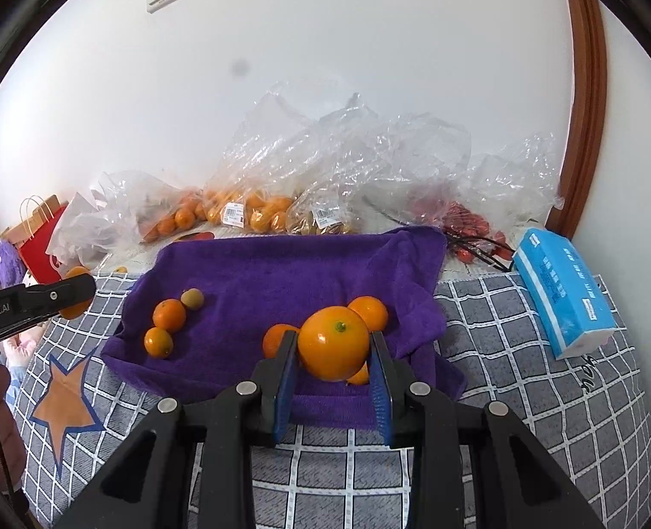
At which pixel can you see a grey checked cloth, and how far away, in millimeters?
(500, 323), 237 millimeters

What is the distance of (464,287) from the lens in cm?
28.3

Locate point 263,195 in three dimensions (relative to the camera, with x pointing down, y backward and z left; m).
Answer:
(-0.111, -0.410, 0.101)

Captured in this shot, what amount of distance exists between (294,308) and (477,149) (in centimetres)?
40.7

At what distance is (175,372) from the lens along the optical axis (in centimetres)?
22.2

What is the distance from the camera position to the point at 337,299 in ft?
0.930

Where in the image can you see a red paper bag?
(41,246)

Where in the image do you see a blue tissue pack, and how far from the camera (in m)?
(560, 289), 0.193 m

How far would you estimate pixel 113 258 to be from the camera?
405 mm

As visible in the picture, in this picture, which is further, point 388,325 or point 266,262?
point 266,262

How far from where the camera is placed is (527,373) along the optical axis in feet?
0.589

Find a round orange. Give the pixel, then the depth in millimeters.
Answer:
[333, 349], 99 millimeters

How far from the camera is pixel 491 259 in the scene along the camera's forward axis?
1.008 ft

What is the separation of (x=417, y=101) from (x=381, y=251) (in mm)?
271

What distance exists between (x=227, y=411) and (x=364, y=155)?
1.060 ft

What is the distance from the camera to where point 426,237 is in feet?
1.052

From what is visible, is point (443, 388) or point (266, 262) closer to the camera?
point (443, 388)

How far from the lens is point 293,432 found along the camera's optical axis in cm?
18.5

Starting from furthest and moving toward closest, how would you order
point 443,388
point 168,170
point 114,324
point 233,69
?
point 168,170
point 233,69
point 114,324
point 443,388

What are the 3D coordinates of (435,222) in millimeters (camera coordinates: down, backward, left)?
(-59, -338, -150)

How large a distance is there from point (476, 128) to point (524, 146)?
0.097m
